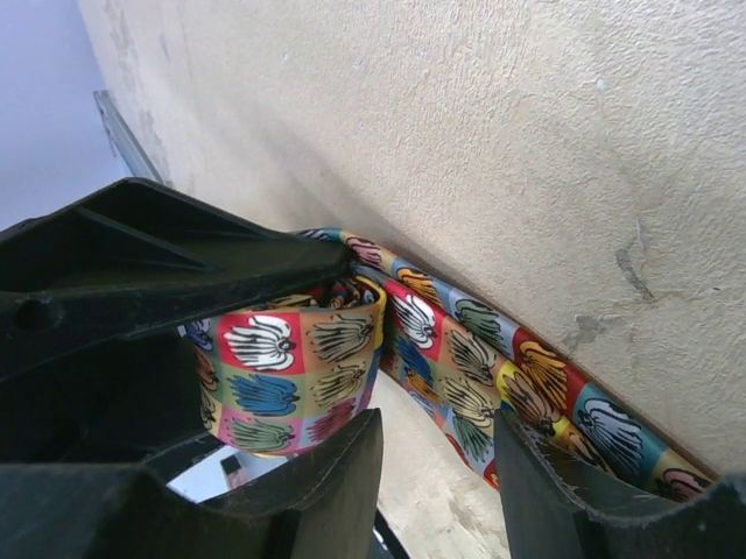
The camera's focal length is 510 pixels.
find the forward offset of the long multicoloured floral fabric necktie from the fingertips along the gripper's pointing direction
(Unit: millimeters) 12
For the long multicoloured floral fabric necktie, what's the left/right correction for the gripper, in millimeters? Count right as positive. -41
